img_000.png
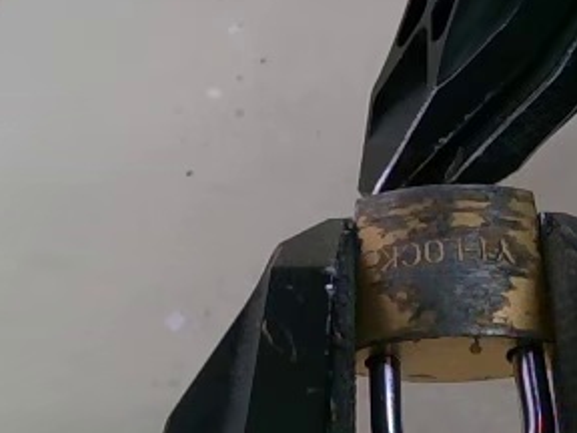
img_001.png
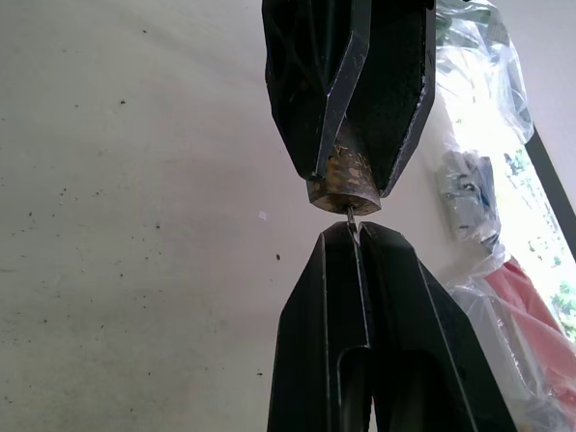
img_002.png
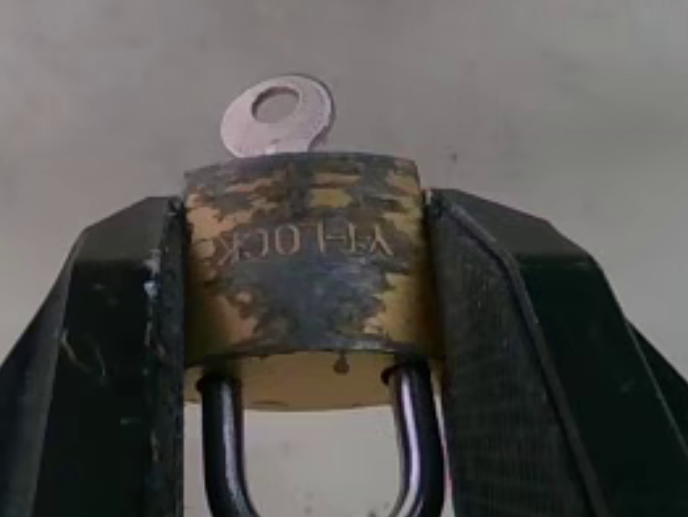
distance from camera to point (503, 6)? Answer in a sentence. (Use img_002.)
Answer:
The camera is separated from point (503, 6) by 158 mm.
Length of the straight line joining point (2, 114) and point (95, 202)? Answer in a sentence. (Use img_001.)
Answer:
The 3D distance between point (2, 114) and point (95, 202) comes to 45 mm.
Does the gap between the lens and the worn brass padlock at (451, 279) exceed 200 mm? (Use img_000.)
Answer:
no
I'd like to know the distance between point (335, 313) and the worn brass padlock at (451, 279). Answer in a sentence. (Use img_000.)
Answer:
distance from point (335, 313) to the worn brass padlock at (451, 279) is roughly 20 mm
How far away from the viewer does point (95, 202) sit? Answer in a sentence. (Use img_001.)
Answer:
Measured from the camera, point (95, 202) is 156 mm away.
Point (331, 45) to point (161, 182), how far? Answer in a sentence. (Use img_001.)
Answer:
The 3D distance between point (331, 45) and point (161, 182) comes to 127 mm.
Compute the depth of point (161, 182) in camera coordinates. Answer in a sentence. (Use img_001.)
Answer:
Point (161, 182) appears at a camera distance of 184 mm.
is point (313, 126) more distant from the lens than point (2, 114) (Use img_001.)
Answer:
no
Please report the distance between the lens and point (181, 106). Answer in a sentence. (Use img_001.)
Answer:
Point (181, 106) has a depth from the camera of 212 mm.
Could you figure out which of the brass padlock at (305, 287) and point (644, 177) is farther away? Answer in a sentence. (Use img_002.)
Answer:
When the brass padlock at (305, 287) and point (644, 177) are compared by camera distance, the farther is point (644, 177).
